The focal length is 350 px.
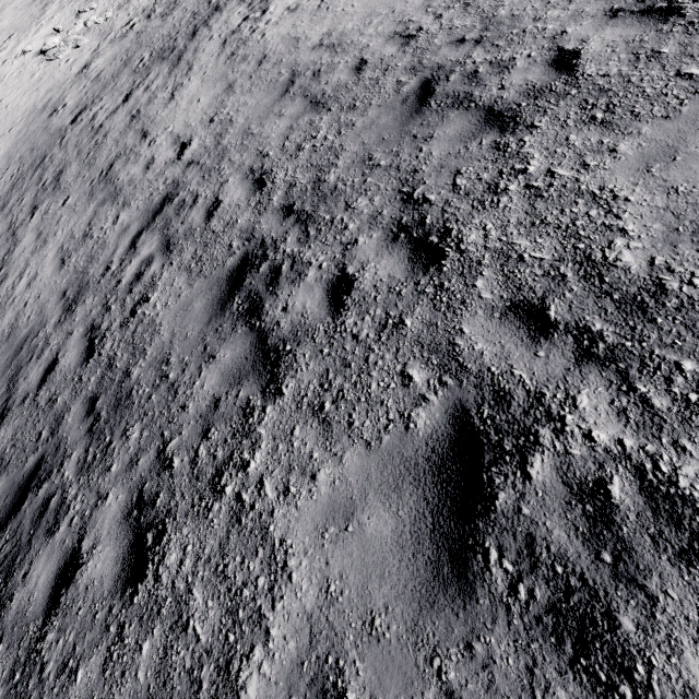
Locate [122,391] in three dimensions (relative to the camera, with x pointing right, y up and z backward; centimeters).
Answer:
(-319, -59, -492)

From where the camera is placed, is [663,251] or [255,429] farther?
[255,429]

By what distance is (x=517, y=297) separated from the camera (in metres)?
2.96

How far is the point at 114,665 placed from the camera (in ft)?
9.28

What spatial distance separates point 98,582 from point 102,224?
826 centimetres

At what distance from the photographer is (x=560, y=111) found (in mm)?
3938

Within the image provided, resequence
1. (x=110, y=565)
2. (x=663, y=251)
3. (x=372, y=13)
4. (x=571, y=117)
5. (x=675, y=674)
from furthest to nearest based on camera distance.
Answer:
(x=372, y=13)
(x=571, y=117)
(x=110, y=565)
(x=663, y=251)
(x=675, y=674)

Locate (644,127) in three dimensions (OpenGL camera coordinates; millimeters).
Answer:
(2820, 2121, -3336)

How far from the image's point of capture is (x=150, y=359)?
503 centimetres

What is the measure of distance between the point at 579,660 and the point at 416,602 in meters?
0.85

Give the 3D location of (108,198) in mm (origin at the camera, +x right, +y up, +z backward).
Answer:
(-6228, 3912, -9039)

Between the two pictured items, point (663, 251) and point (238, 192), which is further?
point (238, 192)

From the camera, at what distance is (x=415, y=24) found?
696 centimetres

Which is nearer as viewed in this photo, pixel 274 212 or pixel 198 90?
pixel 274 212

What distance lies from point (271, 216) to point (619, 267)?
15.4 ft

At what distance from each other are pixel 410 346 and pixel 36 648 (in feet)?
14.7

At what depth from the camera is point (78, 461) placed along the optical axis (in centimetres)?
454

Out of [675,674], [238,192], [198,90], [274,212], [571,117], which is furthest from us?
[198,90]

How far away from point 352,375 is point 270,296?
1859 millimetres

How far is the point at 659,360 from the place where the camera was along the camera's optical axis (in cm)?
229

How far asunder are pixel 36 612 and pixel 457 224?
5.84 meters

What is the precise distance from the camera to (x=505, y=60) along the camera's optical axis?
498 centimetres

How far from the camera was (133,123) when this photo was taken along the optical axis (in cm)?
1078
